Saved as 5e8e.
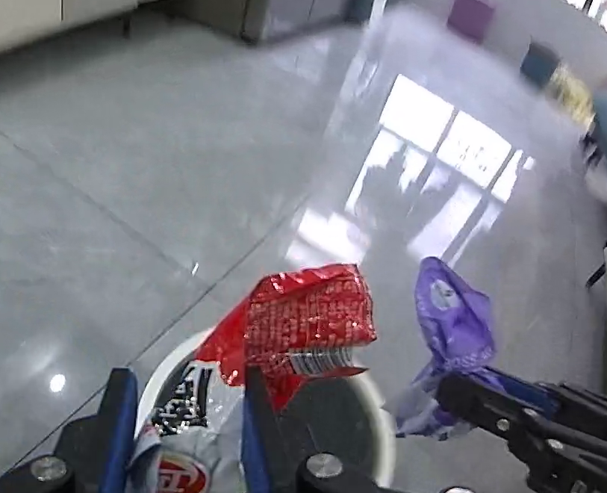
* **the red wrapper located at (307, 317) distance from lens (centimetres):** 13
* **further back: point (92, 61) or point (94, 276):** point (92, 61)
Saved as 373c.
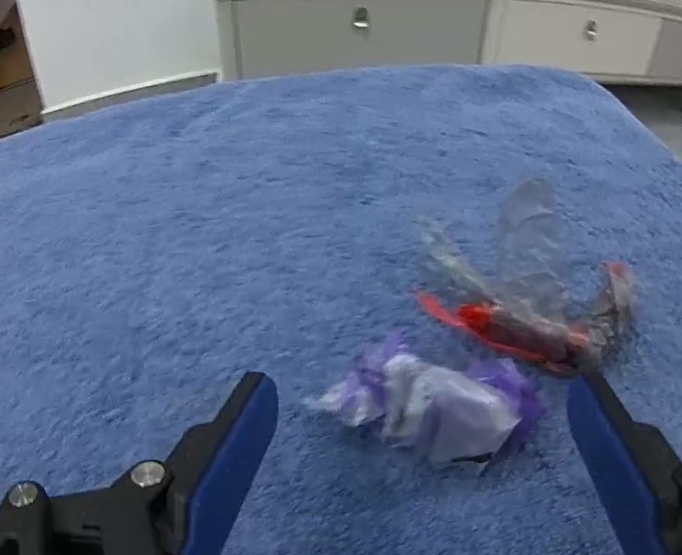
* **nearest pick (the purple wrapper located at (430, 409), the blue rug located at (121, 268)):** purple wrapper
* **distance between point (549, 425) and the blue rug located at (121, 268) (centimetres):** 20
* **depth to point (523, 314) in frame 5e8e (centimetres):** 108
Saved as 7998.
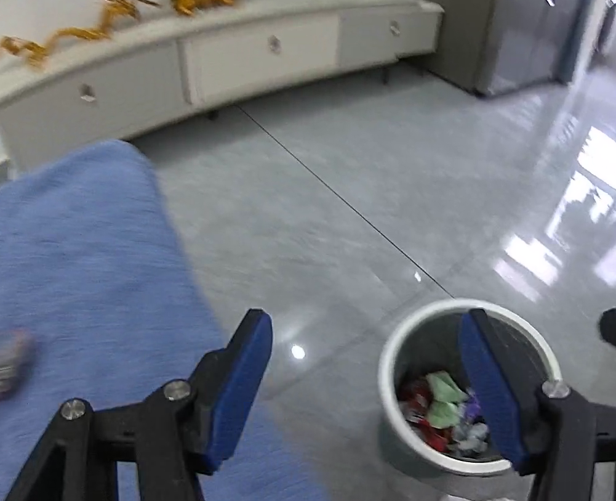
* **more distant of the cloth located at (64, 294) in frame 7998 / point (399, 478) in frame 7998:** point (399, 478) in frame 7998
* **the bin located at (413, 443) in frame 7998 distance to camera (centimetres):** 37
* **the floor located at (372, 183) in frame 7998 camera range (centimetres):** 109
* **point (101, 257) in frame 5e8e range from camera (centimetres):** 77
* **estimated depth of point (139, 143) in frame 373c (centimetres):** 29
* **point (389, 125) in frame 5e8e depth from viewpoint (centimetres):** 150
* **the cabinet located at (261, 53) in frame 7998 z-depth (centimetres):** 115
